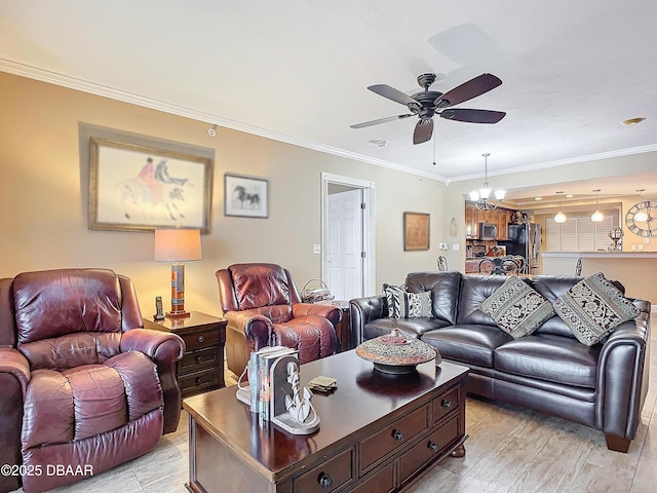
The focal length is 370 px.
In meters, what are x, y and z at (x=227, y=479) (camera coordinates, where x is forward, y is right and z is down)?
(1.42, -0.39, 0.89)

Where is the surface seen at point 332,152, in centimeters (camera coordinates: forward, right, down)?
(492, 5, -125)

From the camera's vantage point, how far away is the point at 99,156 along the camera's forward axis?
303 cm

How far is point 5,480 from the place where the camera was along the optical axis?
169cm

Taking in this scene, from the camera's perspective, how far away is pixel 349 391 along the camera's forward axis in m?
1.80

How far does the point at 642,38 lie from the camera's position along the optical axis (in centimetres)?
232

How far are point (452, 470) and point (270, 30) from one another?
8.94 feet

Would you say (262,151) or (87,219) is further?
(262,151)

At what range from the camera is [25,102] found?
2740 mm

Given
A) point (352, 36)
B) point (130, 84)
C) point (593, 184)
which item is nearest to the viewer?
point (352, 36)

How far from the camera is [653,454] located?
2.10 meters

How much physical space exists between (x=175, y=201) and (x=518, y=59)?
3.05 m

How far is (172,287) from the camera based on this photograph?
3.17m

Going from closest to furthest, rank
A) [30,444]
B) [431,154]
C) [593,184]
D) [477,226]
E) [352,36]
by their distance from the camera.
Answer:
[30,444] < [352,36] < [431,154] < [593,184] < [477,226]

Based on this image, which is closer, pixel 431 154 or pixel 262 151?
pixel 262 151

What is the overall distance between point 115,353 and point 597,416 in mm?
3007

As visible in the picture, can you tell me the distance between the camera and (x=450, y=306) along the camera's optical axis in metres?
3.56

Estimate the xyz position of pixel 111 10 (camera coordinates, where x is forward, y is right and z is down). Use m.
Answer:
(2.06, -1.21, -1.32)

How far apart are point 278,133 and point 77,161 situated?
6.62ft

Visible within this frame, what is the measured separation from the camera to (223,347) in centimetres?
301

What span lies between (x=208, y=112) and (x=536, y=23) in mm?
2798

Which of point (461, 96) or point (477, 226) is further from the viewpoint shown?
point (477, 226)

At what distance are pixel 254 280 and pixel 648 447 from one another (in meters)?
3.06
